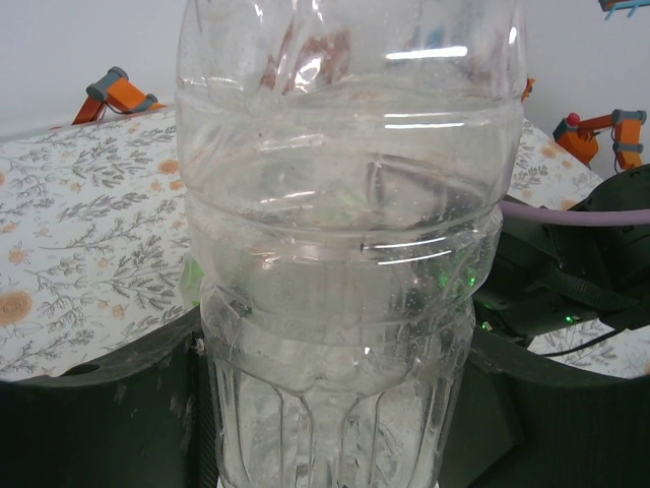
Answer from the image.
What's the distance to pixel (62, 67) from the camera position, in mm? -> Around 559 millimeters.
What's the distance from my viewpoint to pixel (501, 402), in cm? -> Approximately 6.7 centimeters.
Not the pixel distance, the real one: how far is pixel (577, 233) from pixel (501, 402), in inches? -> Close to 8.8 inches.
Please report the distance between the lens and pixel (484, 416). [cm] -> 7.3 centimeters or so.
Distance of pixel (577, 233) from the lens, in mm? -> I'd say 246 millimeters.
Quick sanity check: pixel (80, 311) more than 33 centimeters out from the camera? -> yep
